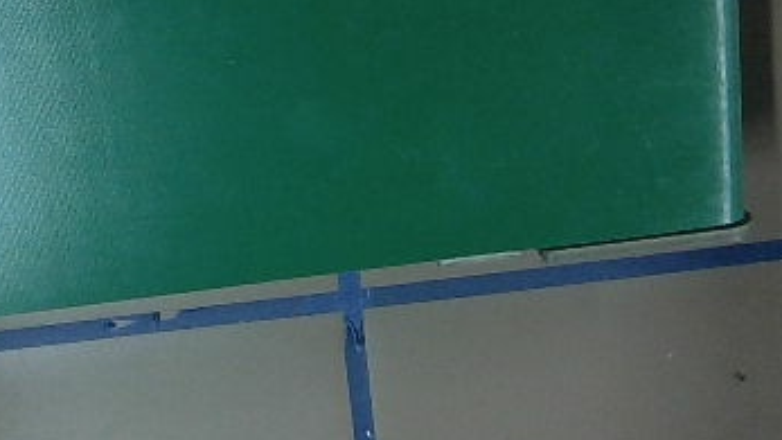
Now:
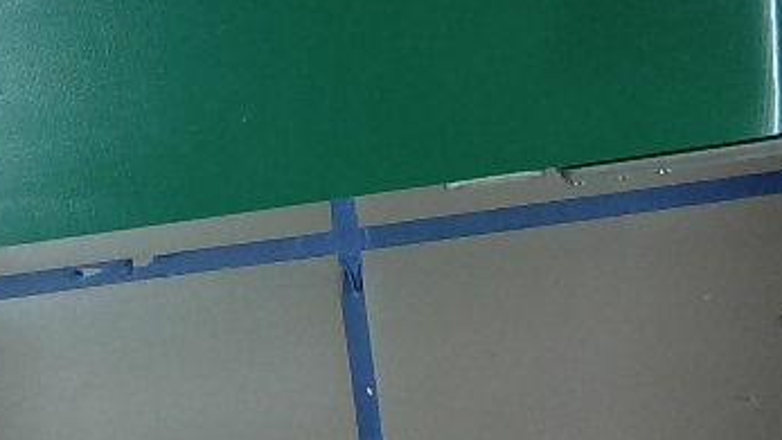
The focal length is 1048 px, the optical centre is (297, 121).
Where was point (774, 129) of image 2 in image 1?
[723, 220]
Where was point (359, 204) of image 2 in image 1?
[361, 272]
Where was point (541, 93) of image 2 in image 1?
[523, 187]
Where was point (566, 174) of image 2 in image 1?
[543, 254]
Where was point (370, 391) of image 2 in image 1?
[369, 433]
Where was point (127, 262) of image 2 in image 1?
[155, 316]
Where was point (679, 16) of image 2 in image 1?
[641, 124]
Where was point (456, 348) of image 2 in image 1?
[446, 396]
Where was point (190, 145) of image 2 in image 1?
[219, 225]
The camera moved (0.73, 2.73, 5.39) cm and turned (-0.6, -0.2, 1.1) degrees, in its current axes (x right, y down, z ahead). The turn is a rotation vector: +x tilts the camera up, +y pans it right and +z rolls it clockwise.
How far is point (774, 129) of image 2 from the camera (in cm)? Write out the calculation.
Same point in image 1: (723, 220)
Lens distortion: small
Without the rotation = (723, 220) rotated by (0.6, 0.2, -1.1) degrees = (729, 201)
Shift in y = 201 - 129 = 72 px
Pixels from centre = 201 - 121 = 80 px
Depth = (focal length · move down - pixels from centre · move ahead) / shift = (1048 · 2.73 - 80 · 5.39) / 72 = (2861.04 - 431.2) / 72 = 2429.84 / 72 = 33.7 cm
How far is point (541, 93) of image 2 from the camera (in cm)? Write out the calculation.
Same point in image 1: (523, 187)
Lens distortion: small
Without the rotation = (523, 187) rotated by (0.6, 0.2, -1.1) degrees = (528, 172)
Shift in y = 172 - 93 = 79 px
Pixels from centre = 172 - 121 = 51 px
Depth = (focal length · move down - pixels from centre · move ahead) / shift = (1048 · 2.73 - 51 · 5.39) / 79 = (2861.04 - 274.89) / 79 = 2586.15 / 79 = 32.7 cm
